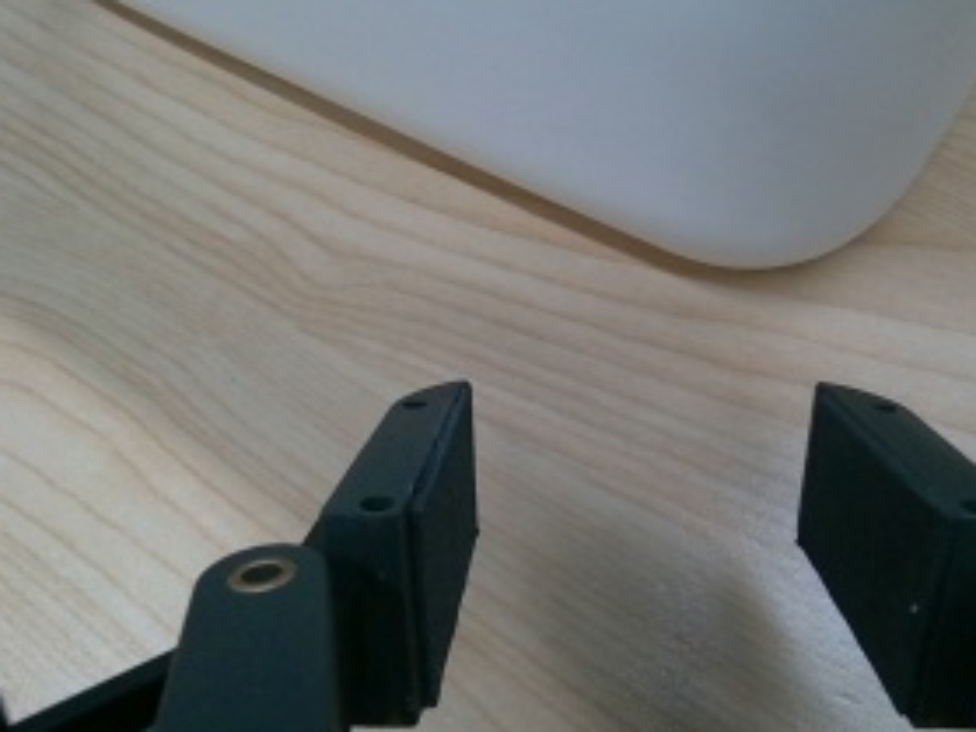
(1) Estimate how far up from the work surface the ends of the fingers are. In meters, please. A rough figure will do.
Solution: 0.02 metres
